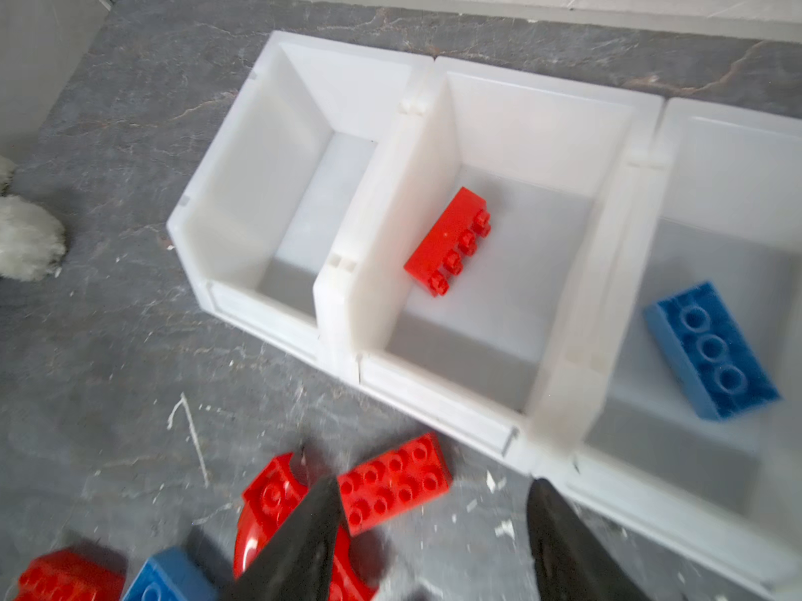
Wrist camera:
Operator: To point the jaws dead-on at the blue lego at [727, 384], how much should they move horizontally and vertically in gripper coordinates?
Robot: 15.2 centimetres right; 2.5 centimetres down
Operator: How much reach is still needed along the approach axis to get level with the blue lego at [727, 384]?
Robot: Roughly 7.2 centimetres
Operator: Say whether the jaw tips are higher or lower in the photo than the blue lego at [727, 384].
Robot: Lower
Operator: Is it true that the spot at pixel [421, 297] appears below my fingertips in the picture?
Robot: No
